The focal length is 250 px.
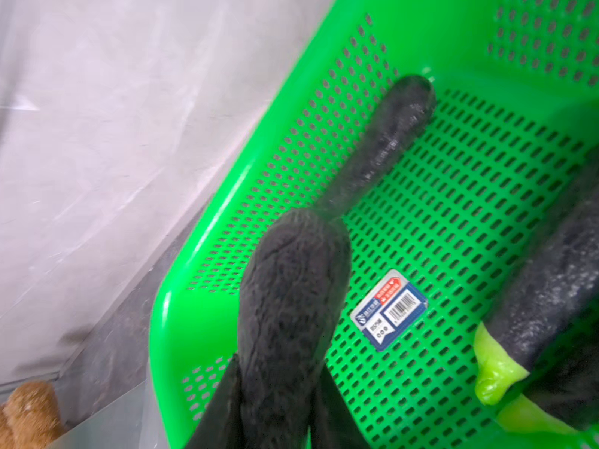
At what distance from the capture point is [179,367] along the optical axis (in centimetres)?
21.7

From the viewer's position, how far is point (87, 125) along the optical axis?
0.775 feet

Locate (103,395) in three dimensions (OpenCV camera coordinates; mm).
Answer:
(-367, 299, 440)

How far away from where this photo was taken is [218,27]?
23.3cm

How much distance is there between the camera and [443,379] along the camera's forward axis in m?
0.185

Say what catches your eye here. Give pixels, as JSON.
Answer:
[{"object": "dark eggplant", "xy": [294, 292]}]

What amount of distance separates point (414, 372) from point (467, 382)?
0.032m

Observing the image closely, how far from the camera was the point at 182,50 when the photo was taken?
232mm

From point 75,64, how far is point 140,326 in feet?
1.197

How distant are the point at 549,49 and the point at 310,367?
0.703 feet

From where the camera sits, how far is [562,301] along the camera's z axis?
0.145 metres

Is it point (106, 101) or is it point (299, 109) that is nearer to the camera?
point (299, 109)

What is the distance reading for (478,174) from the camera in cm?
19.2

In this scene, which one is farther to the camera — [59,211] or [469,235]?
[59,211]

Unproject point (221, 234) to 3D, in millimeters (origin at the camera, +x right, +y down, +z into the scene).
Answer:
(-67, 8, 209)

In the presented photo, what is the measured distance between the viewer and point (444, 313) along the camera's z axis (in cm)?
19.1

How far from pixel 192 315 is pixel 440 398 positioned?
21.1 cm

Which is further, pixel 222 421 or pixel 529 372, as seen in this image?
pixel 529 372
